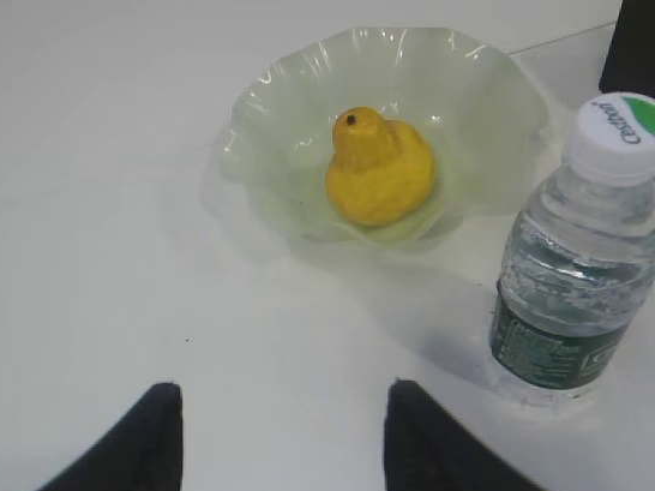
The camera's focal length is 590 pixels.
the pear measured width:
3 inches
the pear camera depth:
15 inches
